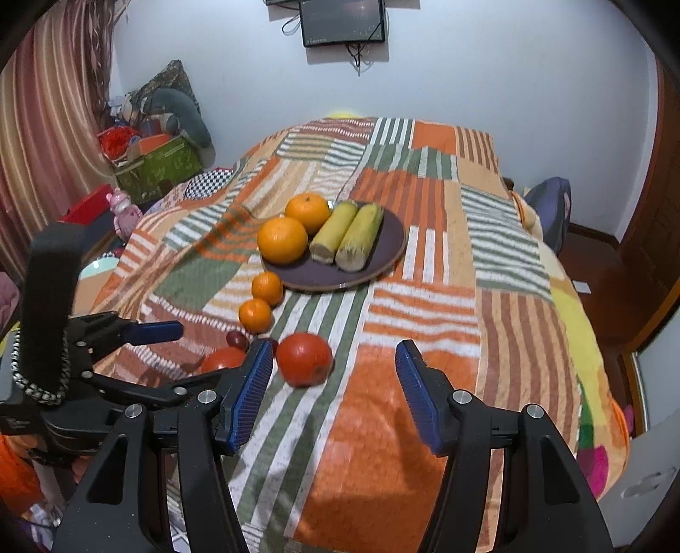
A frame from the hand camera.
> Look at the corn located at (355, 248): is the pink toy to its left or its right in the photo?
left
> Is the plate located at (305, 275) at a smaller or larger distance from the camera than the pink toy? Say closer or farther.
closer
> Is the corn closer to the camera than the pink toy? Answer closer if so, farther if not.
closer
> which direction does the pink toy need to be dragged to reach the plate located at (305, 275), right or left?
right
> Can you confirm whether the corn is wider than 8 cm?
nope
